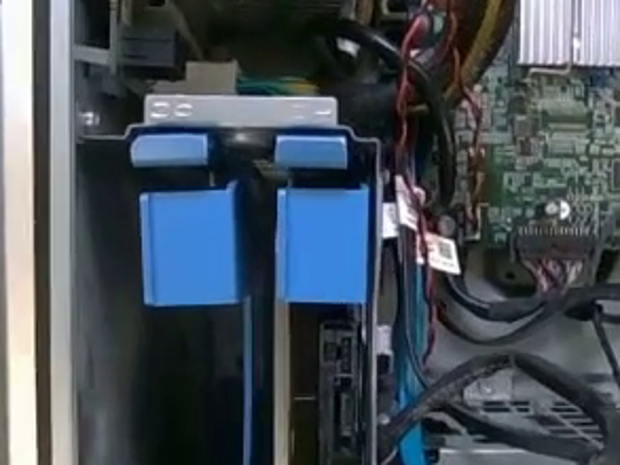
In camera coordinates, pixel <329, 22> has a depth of 27.2 cm.
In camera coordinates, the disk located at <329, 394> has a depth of 19.7 cm.
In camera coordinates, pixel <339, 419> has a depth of 19.7 cm.
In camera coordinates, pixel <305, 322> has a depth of 19.8 cm.
